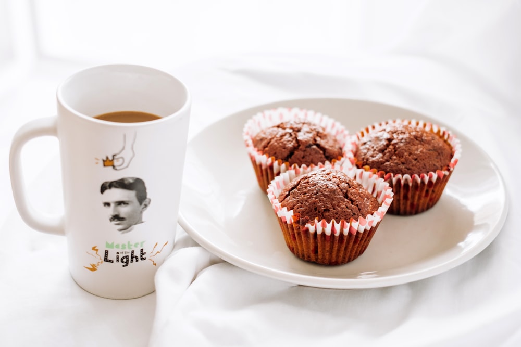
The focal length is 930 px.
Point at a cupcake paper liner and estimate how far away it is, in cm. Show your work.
Location: (333, 231)
Endpoints: (282, 230), (386, 211)
Apparent span = √((386 - 282)² + (230 - 211)²) = 106 px
Physical span ≈ 6.9 cm
Depth = focal length × physical span / apparent span = 930 × 6.9 / 106 = 60.5 cm
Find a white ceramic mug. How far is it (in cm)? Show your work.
Location: (113, 175)
Endpoints: (107, 295), (120, 64)
Apparent span = √((120 - 107)² + (295 - 64)²) = 231 px
Physical span ≈ 13.7 cm
Depth = focal length × physical span / apparent span = 930 × 13.7 / 231 = 55.2 cm
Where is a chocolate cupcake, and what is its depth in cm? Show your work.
Location: (329, 211)
Endpoints: (276, 214), (387, 207)
Apparent span = √((387 - 276)² + (214 - 207)²) = 111 px
Physical span ≈ 7.3 cm
Depth = focal length × physical span / apparent span = 930 × 7.3 / 111 = 61.2 cm
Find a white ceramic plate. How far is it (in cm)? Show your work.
Location: (395, 239)
Endpoints: (182, 195), (502, 223)
Apparent span = √((502 - 182)² + (223 - 195)²) = 321 px
Physical span ≈ 22.5 cm
Depth = focal length × physical span / apparent span = 930 × 22.5 / 321 = 65.2 cm
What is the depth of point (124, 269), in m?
0.567
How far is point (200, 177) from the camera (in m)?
0.687
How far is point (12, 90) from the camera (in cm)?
86.8
